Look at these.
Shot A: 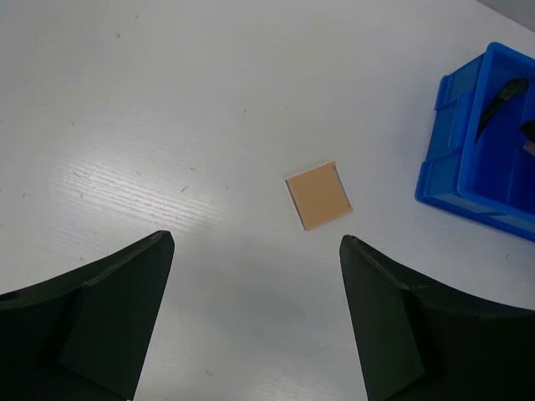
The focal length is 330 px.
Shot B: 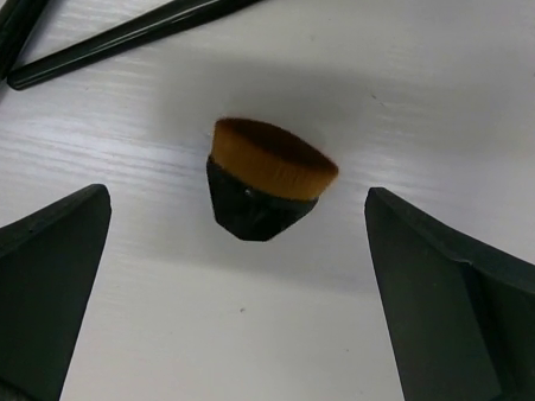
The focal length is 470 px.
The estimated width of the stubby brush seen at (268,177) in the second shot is 0.04m.
